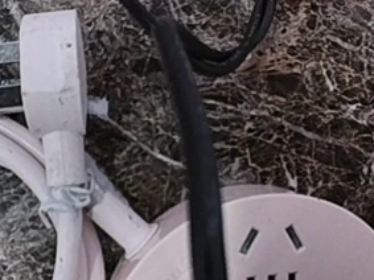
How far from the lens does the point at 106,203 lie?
0.422ft

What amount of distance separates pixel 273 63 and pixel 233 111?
2.2cm

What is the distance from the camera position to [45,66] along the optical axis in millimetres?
111

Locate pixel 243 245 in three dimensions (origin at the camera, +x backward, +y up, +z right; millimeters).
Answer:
(-122, -29, 16)

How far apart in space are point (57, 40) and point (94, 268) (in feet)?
0.22

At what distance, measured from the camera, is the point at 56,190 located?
0.12 metres

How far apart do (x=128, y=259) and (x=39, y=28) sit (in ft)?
0.23

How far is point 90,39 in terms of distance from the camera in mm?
145

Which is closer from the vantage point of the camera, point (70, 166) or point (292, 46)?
point (70, 166)

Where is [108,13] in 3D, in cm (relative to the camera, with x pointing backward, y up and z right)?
(-14.7, 4.2, -2.6)

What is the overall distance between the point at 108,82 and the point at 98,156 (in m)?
0.02

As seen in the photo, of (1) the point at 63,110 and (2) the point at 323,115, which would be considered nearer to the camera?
(1) the point at 63,110

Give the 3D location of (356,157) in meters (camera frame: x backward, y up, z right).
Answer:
(-0.159, -0.006, 0.062)

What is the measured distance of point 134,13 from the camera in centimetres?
14.4

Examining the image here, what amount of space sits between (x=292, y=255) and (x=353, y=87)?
0.231 feet

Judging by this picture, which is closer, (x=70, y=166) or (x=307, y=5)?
(x=70, y=166)

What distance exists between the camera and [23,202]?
14.2cm

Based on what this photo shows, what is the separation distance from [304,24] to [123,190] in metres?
0.09

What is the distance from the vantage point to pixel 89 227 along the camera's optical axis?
0.424 ft

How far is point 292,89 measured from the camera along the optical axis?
0.15 metres

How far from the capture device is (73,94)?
4.46 inches
